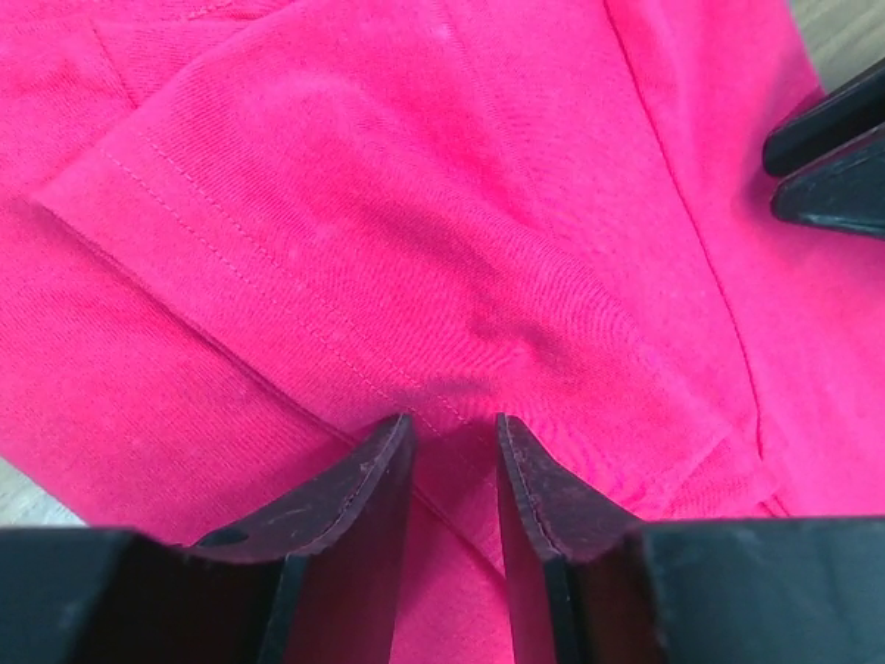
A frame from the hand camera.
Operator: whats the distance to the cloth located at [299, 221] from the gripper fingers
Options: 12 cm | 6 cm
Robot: 6 cm
